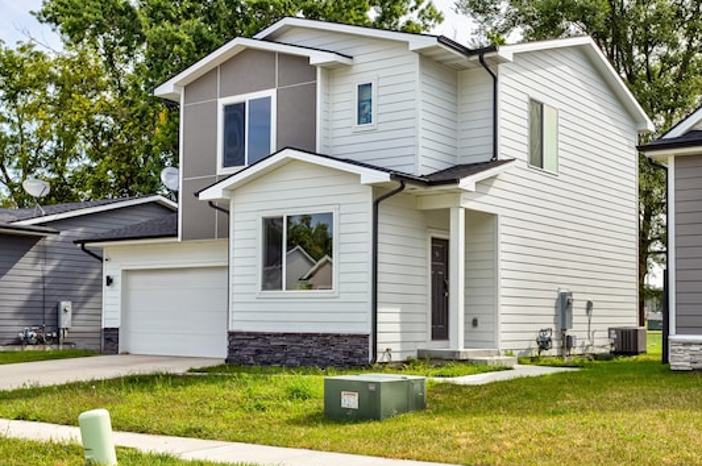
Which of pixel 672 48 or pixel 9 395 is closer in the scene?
pixel 9 395

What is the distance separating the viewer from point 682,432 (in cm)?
907

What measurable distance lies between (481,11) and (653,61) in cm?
596

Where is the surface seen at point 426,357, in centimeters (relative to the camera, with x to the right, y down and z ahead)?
(132, 219, 1652)

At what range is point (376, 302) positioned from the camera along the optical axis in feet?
52.0

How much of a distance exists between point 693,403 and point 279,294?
8048 millimetres

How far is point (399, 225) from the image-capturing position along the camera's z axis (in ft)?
54.4

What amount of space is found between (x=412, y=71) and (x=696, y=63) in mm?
16021

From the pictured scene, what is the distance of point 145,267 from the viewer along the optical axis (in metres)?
21.8

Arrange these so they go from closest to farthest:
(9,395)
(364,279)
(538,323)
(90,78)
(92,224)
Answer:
(9,395) < (364,279) < (538,323) < (92,224) < (90,78)

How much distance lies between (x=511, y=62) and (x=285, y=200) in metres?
5.29

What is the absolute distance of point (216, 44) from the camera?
102ft

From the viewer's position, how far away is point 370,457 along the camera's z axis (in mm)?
8373

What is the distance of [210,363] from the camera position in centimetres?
1801

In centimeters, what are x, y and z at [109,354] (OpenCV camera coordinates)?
(-561, 284, 2187)

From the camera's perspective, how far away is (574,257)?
20436 millimetres

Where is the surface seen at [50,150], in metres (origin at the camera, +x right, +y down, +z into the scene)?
(-13.66, -3.74, 42.86)

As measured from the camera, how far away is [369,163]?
17722 mm

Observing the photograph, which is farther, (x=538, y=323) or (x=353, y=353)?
(x=538, y=323)

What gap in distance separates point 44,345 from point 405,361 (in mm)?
12693

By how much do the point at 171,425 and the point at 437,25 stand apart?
2718 centimetres

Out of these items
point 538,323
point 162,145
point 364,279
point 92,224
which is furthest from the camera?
point 162,145
